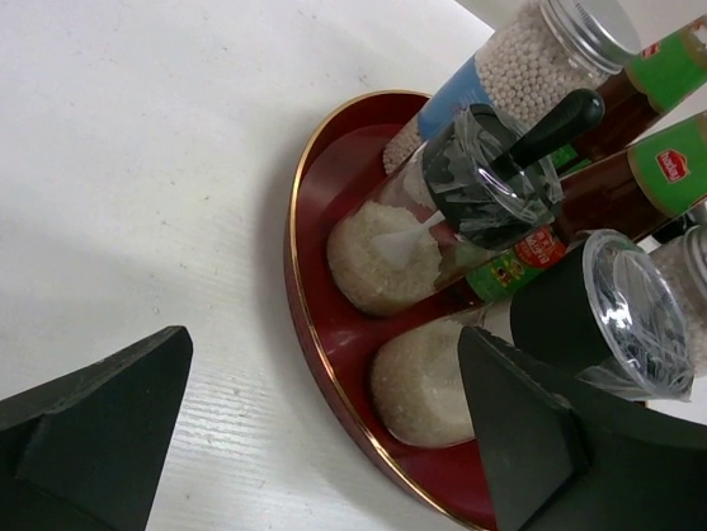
- Calculate the distance from the point at (344, 156) to the point at (467, 504). Use cm. Just the number.
= 21.7
- How far off is the point at (92, 168) from the point at (94, 309)? Use cm. Just the number.
= 7.0
- Please compute the straight-line distance between the point at (277, 107) and the point at (305, 24). Use cm. Just the number.
= 9.6
- Please report the distance between the lens and the point at (277, 107). Use cm. Just the number.
= 31.4
- Is the camera more than 47 cm away from the point at (467, 504)? (yes/no)
= No
- Ranking the point at (344, 156) and the point at (92, 168) by distance from the camera, which comes out farther?
= point at (344, 156)
- what depth is the point at (305, 24) at
Use cm. Just the number.
= 36.9
- Estimate the camera's range to the point at (94, 309). Use cm. Just the number.
= 20.1
